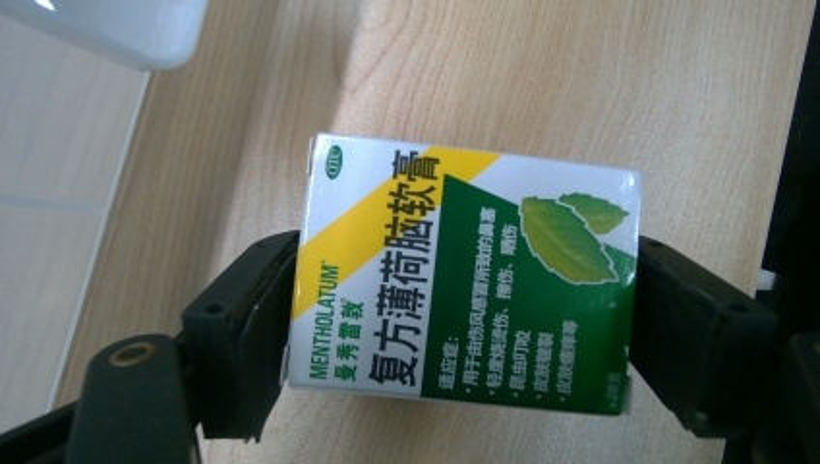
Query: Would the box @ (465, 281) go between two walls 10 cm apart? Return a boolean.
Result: true
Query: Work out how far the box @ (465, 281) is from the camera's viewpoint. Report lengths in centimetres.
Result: 7.5 cm
